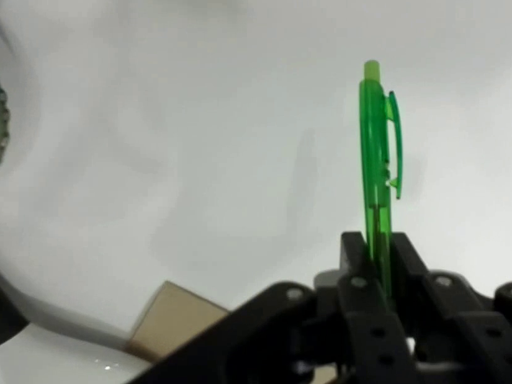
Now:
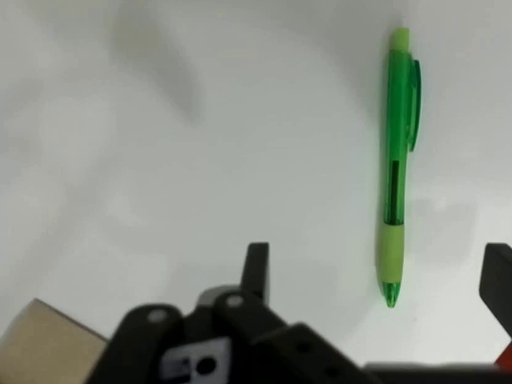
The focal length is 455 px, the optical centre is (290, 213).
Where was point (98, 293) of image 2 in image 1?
[215, 273]
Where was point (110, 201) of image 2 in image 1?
[222, 204]
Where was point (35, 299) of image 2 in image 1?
[166, 281]
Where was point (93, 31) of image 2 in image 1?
[206, 80]
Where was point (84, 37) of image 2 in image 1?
[200, 85]
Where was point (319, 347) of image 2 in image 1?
on the gripper
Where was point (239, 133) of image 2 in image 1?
[320, 145]
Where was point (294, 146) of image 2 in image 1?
[363, 151]
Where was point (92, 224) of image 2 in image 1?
[208, 223]
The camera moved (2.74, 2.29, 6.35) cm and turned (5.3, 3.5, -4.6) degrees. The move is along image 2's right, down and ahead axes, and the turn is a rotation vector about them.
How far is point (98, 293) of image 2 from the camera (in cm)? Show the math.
Same point in image 1: (215, 273)
Lens distortion: small
Corrected for the turn = (215, 273) rotated by (-5.3, -3.5, 4.6) degrees = (178, 310)
Disparity in x = 178 - 98 = 80 px
Pixels from centre = 178 - 290 = -112 px
Depth = (focal length · move right - pixels from centre · move ahead) / disparity = (455 · 2.74 - (-112) · 6.35) / 80 = (1246.7 - (-711.2)) / 80 = 1957.9 / 80 = 24.5 cm
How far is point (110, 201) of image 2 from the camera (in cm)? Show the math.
Same point in image 1: (222, 204)
Lens distortion: small
Corrected for the turn = (222, 204) rotated by (-5.3, -3.5, 4.6) degrees = (192, 240)
Disparity in x = 192 - 110 = 82 px
Pixels from centre = 192 - 290 = -98 px
Depth = (focal length · move right - pixels from centre · move ahead) / disparity = (455 · 2.74 - (-98) · 6.35) / 82 = (1246.7 - (-622.3)) / 82 = 1869 / 82 = 22.8 cm
